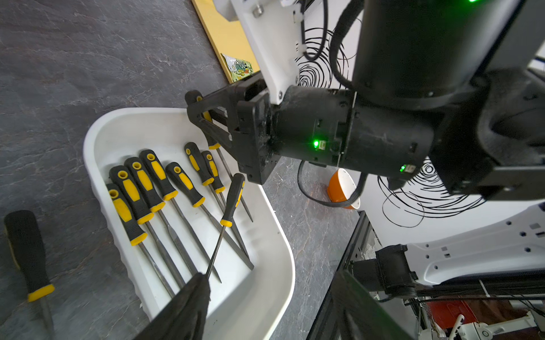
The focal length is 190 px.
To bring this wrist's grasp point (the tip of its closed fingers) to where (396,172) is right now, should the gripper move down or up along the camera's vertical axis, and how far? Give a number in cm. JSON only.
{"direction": "up", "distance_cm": 5.0}

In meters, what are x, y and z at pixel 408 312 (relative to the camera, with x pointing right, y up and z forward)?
(0.469, -0.447, 0.646)

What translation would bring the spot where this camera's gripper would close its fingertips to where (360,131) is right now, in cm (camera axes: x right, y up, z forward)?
(5.8, 7.5, 2.8)

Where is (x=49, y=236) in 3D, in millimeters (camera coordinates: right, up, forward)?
(-182, -50, 156)

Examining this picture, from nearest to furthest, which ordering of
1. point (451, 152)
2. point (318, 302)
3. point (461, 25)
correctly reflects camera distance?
point (461, 25)
point (451, 152)
point (318, 302)

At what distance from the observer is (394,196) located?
66.6 centimetres

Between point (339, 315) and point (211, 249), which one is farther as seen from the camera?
point (211, 249)

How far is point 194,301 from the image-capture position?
0.077 m

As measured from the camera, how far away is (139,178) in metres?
0.206

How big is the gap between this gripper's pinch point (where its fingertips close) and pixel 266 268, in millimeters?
197

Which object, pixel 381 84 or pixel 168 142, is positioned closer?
pixel 381 84

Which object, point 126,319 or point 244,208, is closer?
point 126,319

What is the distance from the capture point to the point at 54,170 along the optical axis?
0.569 feet

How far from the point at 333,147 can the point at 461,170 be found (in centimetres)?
7.7

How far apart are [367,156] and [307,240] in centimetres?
31.4

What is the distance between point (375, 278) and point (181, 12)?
26.62 inches

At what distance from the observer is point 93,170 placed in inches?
5.55

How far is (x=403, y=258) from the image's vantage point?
14.97 inches

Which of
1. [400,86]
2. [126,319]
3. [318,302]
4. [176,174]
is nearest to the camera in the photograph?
[400,86]

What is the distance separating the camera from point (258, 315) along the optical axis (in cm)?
21.8

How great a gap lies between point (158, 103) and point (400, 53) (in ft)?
0.976

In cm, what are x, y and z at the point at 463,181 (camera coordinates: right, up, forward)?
(11.8, -0.5, 11.6)

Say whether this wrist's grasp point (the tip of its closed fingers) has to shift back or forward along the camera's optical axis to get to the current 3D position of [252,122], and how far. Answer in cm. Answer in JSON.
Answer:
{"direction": "forward", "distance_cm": 3.1}

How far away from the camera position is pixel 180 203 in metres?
0.241

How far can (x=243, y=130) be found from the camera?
0.133m

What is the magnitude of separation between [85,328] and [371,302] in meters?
0.215

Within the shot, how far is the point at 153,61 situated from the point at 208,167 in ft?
0.603
